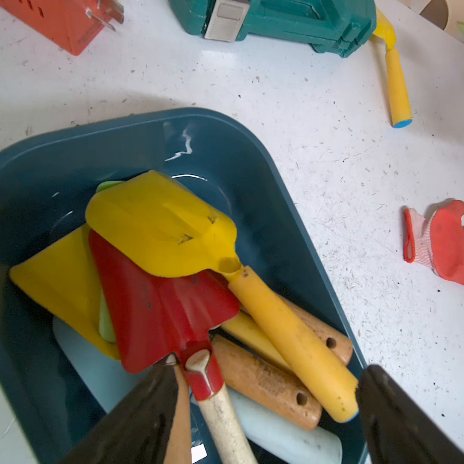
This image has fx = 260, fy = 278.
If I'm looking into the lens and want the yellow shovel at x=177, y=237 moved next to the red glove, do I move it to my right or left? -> Left.
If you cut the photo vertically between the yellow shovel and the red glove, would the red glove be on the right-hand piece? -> Yes.
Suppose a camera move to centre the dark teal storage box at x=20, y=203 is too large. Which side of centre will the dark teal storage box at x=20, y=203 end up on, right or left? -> Right.
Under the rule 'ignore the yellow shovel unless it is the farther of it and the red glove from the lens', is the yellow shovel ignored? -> Yes.
